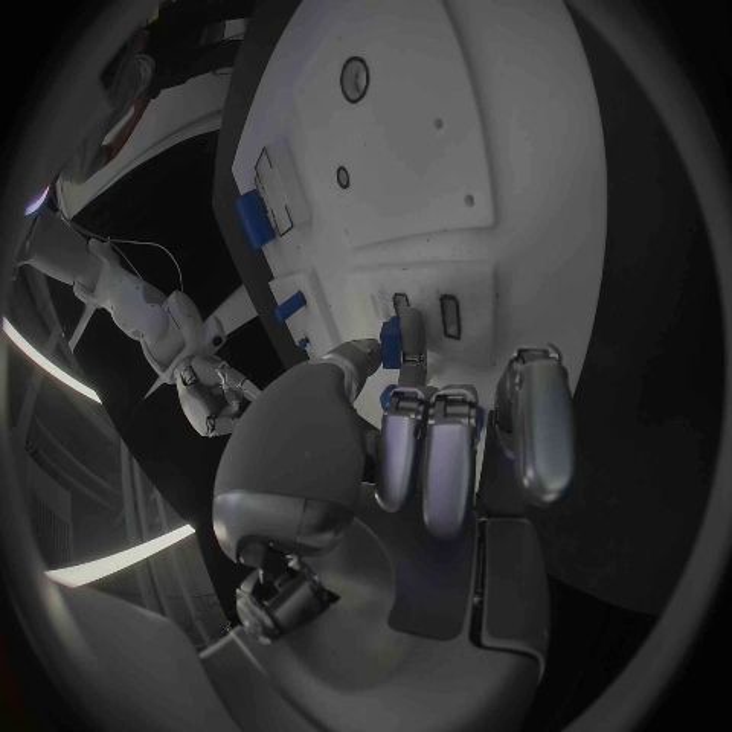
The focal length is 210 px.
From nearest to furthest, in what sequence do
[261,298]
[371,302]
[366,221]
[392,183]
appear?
[392,183]
[366,221]
[371,302]
[261,298]

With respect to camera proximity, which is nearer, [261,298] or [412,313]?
[412,313]

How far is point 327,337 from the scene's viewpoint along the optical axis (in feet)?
0.81

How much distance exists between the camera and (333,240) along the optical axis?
0.16 m

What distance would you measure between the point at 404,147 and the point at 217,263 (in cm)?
152.7

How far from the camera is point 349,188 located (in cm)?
11.2

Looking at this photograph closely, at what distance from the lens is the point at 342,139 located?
3.69 inches

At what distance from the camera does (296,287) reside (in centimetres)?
23.6

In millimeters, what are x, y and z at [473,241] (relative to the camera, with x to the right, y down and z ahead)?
(52, -51, 88)

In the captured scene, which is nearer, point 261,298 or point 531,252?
point 531,252

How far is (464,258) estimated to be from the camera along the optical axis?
9.6 centimetres

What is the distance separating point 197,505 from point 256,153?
1.69 metres

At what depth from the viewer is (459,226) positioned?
0.08 m

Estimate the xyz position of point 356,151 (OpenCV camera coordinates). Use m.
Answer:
(-0.008, -0.100, 0.094)

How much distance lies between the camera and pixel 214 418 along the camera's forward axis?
23.9 centimetres

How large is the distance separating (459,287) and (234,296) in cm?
154.9

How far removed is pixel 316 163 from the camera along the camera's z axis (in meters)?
0.12

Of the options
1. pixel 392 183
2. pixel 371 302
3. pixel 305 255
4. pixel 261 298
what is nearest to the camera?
pixel 392 183

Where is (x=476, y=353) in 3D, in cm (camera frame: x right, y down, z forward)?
(6.3, -0.8, 11.2)

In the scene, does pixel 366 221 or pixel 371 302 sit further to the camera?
pixel 371 302

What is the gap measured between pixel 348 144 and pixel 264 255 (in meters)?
0.28

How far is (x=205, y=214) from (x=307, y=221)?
1.43m

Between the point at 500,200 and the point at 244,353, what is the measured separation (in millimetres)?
1489
